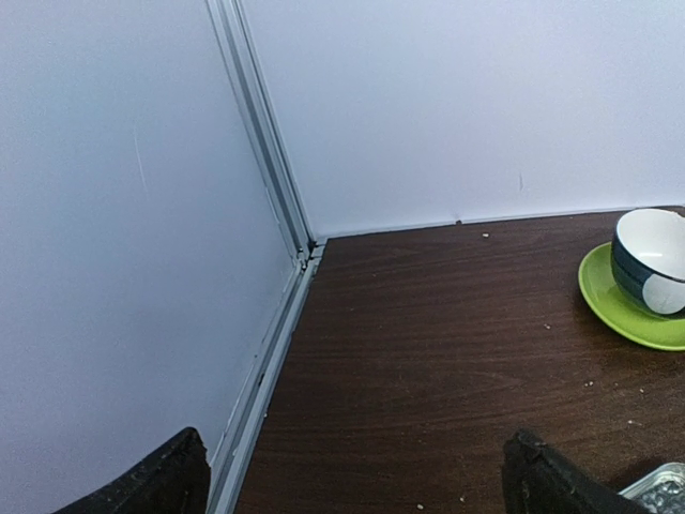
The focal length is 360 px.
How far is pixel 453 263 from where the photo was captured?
0.378 metres

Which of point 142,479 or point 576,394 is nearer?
point 142,479

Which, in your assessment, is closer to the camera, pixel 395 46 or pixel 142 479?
pixel 142 479

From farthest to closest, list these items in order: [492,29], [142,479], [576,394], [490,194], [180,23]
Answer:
[490,194] → [492,29] → [180,23] → [576,394] → [142,479]

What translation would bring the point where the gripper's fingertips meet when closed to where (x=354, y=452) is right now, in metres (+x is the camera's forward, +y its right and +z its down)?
(0.133, 0.001, 0.074)

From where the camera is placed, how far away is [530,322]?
0.932 feet

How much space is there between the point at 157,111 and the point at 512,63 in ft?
1.243

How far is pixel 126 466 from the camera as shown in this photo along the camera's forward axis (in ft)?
0.581

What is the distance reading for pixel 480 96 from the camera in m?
0.379

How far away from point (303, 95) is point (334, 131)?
0.198 feet

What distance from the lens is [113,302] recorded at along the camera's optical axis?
200mm

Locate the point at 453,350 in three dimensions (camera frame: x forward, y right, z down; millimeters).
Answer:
(282, 83, 68)

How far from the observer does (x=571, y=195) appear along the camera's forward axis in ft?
1.390

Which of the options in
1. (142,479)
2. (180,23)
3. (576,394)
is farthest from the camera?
(180,23)

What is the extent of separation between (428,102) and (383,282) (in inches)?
8.73

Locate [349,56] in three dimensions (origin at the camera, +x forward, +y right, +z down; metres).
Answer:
(0.376, -0.002, -0.250)

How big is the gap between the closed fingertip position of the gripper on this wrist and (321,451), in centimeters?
16.0

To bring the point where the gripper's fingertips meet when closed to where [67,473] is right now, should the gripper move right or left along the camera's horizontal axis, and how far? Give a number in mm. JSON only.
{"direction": "left", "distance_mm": 159}

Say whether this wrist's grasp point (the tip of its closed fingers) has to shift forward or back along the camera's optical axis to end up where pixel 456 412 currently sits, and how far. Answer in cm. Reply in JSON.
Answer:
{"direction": "forward", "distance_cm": 14.1}

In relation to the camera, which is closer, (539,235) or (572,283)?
(572,283)

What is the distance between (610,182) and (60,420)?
61.2 cm

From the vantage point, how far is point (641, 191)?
1.285ft

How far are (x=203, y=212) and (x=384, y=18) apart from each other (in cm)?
29.3

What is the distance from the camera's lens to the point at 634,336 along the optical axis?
0.219 m

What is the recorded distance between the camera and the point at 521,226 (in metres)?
0.410

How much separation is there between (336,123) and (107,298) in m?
0.336

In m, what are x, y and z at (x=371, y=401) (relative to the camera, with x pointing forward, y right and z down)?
(0.260, 0.015, 0.101)
